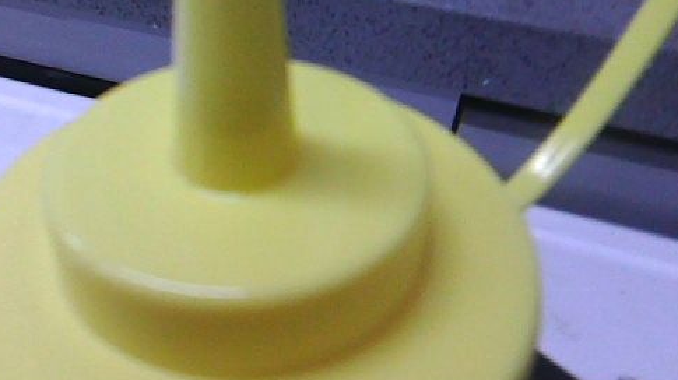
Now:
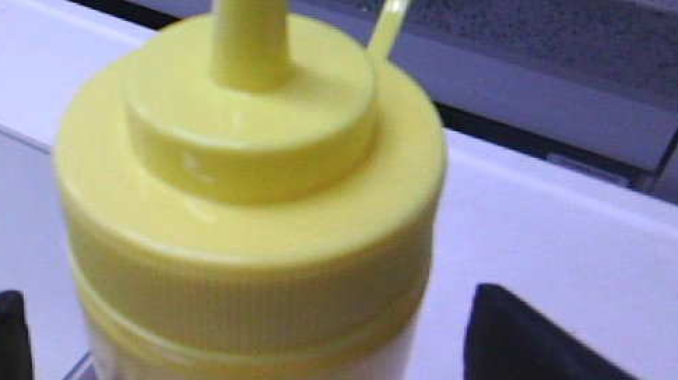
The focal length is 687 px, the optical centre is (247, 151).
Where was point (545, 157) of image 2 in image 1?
hidden
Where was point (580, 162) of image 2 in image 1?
hidden
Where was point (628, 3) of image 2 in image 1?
[387, 0]
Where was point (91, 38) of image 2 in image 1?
out of view
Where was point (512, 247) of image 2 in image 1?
hidden
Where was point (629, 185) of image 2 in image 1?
hidden
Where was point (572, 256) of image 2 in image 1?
hidden
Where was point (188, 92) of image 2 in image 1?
moved
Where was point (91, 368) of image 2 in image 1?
out of view
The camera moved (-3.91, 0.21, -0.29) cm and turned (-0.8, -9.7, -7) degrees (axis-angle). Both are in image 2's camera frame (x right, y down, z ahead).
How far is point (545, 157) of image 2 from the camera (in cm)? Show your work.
In image 1: hidden, so can't triangulate
Estimated depth ≈ 36.7 cm
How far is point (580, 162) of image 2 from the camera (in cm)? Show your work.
In image 1: hidden, so can't triangulate
Estimated depth ≈ 35.7 cm
